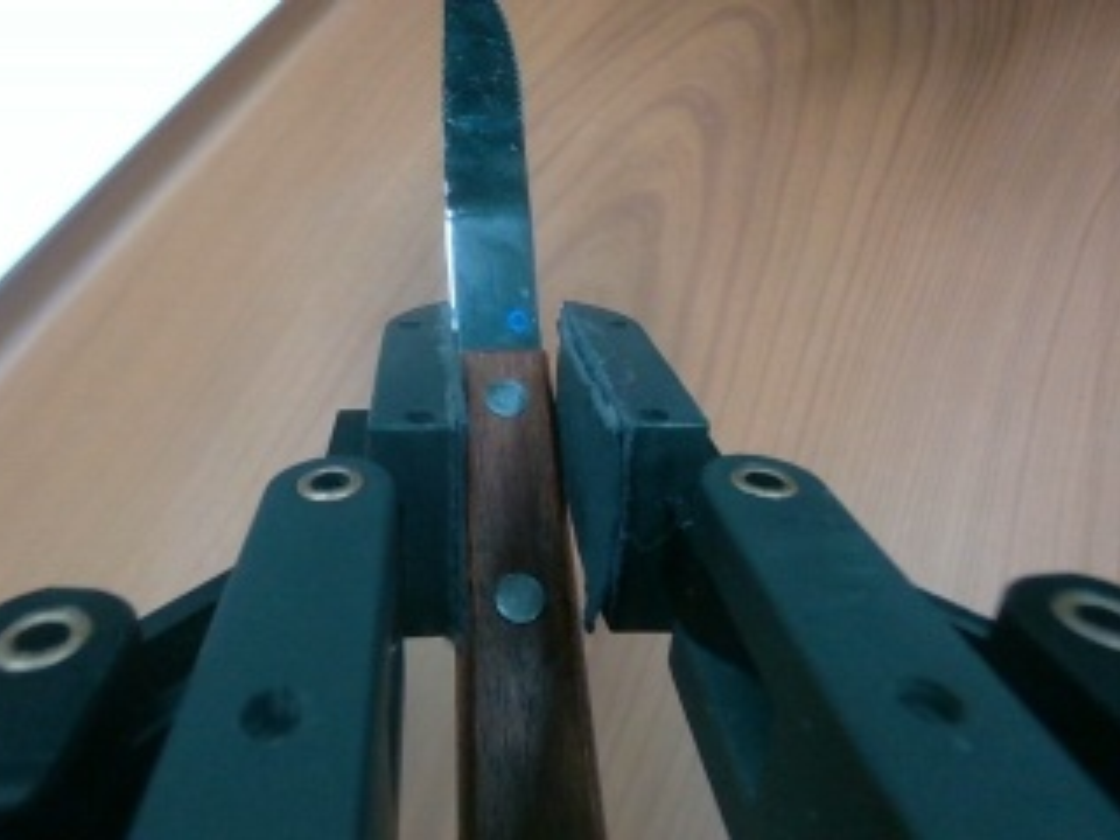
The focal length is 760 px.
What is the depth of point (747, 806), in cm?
6.5
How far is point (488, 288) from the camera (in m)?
0.111
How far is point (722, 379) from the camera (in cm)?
16.6
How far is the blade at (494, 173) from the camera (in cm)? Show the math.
Real size ≈ 1.3 cm
Opposite edges: (447, 178), (528, 171)
Size in the image = √((528 − 447)² + (178 − 171)²) = 81 px
Distance from the camera = focal length × real size / size in the image = 760 × 1.3 / 81 = 12.2 cm
